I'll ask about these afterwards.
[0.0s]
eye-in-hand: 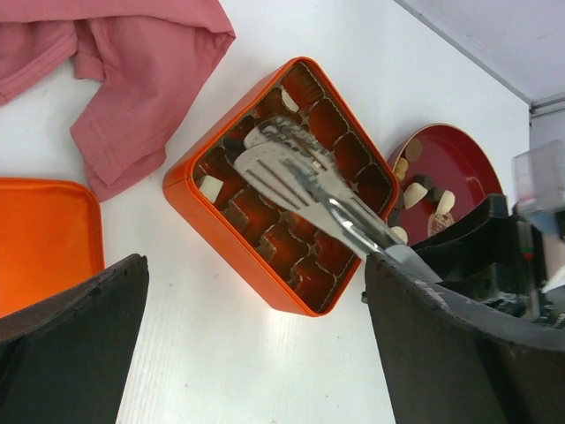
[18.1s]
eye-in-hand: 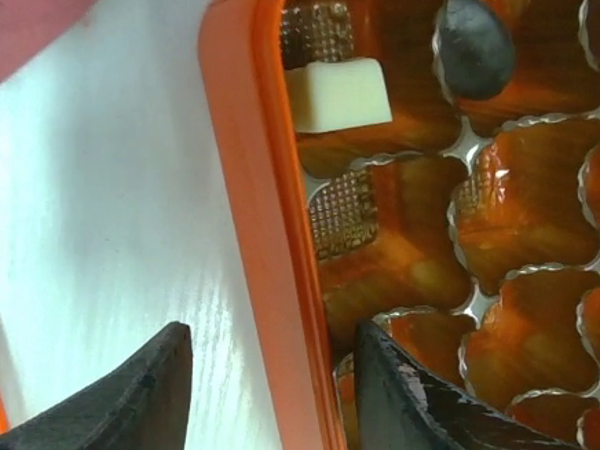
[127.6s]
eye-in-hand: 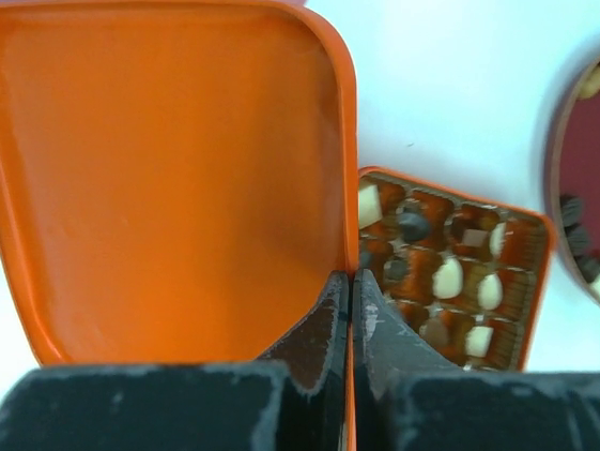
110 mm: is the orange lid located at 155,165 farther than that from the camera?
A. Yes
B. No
A

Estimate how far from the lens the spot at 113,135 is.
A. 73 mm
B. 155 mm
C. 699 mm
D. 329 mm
B

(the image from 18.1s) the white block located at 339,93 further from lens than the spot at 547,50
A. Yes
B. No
B

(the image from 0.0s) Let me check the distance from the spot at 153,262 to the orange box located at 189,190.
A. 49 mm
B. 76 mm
B

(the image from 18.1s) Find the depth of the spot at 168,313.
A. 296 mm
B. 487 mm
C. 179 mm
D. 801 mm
C

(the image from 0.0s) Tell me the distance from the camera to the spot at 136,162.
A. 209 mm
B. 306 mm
B

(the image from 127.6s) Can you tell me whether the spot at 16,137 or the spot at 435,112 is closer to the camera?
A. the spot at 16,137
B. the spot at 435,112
A

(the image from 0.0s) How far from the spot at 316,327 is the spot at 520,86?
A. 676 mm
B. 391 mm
A

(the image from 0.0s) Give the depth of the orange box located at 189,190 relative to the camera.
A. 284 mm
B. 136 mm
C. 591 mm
A

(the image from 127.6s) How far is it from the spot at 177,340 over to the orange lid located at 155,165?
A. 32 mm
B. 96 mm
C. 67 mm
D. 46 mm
C

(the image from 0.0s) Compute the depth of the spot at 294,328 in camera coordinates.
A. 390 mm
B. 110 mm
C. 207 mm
A

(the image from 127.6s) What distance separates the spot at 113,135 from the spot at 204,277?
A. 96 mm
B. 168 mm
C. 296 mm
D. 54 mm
D

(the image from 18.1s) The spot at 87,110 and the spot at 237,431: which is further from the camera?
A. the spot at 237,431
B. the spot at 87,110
A

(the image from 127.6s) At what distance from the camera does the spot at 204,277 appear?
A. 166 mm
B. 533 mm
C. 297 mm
A

